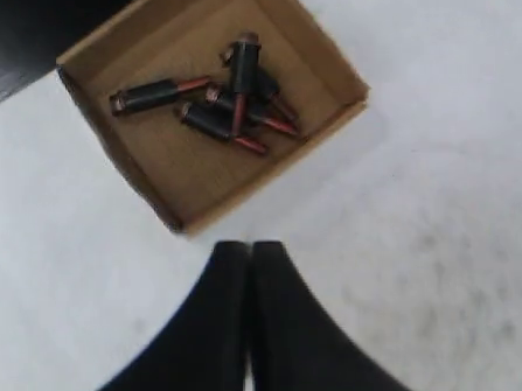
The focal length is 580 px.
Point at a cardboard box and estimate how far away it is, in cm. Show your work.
Pixel: (171, 34)
Opposite edges: (111, 158), (308, 12)
Apparent size = sqrt((308 - 111)^2 + (158 - 12)^2) = 245 px
Real size ≈ 16.3 cm
Depth = focal length * real size / apparent size = 580 * 16.3 / 245 = 38.6 cm
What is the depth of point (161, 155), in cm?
40.5
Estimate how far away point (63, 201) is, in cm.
39.8
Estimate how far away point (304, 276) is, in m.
0.391
